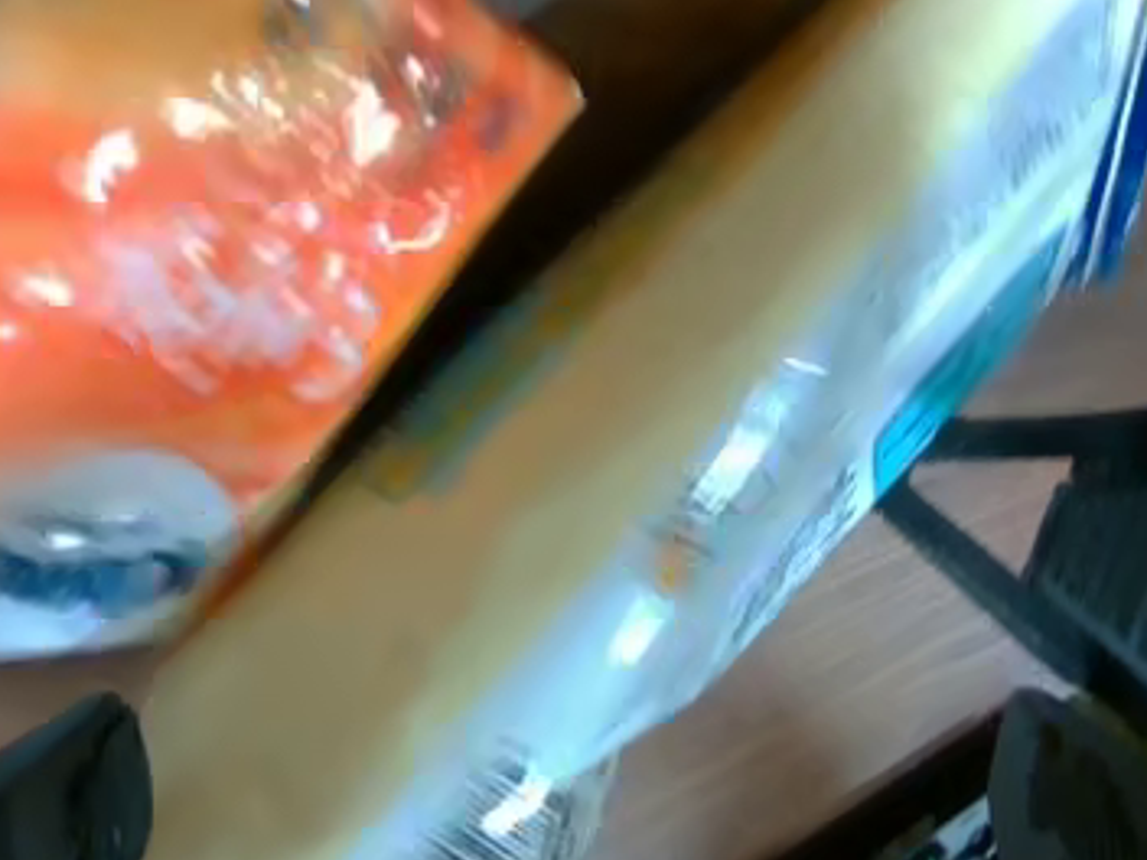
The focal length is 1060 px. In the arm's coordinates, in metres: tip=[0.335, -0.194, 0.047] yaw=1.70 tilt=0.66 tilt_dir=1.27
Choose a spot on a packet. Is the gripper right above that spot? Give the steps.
Packet: at (83, 275)
Where the gripper would land: (416, 553)
Gap right in the picture ≈ -0.022 m
Gap up in the picture ≈ 0.042 m
Picture right, in the arm's axes = (cos(yaw), sin(yaw)) = (cos(1.70), sin(1.70)) = (-0.129, 0.992)
Picture up, in the arm's axes = (-sin(yaw), cos(yaw)) = (-0.992, -0.129)
Move = gap right × picture right + gap up × picture up = -0.022 × (-0.129, 0.992) + 0.042 × (-0.992, -0.129) = (-0.039, -0.027) m
Target = tip + move = (0.335, -0.194) + (-0.039, -0.027) = (0.296, -0.221) m
Distance to move = √((-0.039)² + (-0.027)²) = 0.047 m
Lined up (within 0.02 m)? 0.047 ≥ 0.02, so no
